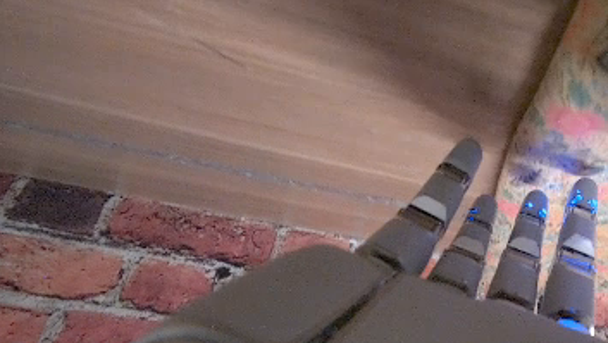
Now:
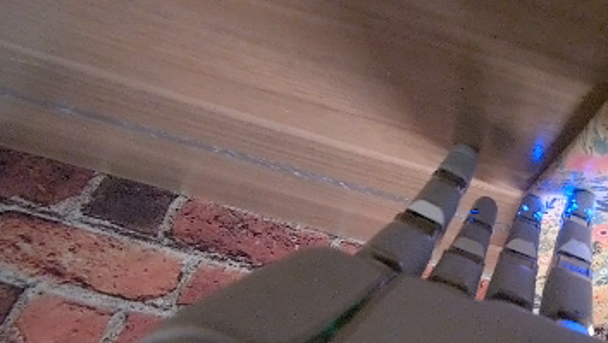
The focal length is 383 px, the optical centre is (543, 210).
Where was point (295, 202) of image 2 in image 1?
[242, 195]
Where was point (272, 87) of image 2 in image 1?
[228, 116]
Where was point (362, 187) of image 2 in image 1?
[303, 181]
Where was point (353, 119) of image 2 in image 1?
[292, 136]
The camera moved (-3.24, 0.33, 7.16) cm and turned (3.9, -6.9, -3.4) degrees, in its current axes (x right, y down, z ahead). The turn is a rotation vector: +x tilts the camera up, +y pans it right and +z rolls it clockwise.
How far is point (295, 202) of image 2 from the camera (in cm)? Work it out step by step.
Match in image 1: (242, 195)
Lens distortion: small
Corrected for the turn = (242, 195) rotated by (-3.9, 6.9, 3.4) degrees = (311, 206)
Disparity in x = 311 − 295 = 16 px
Pixels from centre = 311 − 543 = -232 px
Depth = (focal length × move right − pixels from centre × move ahead) ÷ disparity = (383 × (-3.24) − (-232) × 7.16) ÷ 16 = (-1240.92 − (-1661.12)) ÷ 16 = 420.2 ÷ 16 = 26.3 cm
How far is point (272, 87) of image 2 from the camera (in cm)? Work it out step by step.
Match in image 1: (228, 116)
Lens distortion: small, but non-square pixels can throw off triangulation
Depth by eye ≈ 13.5 cm
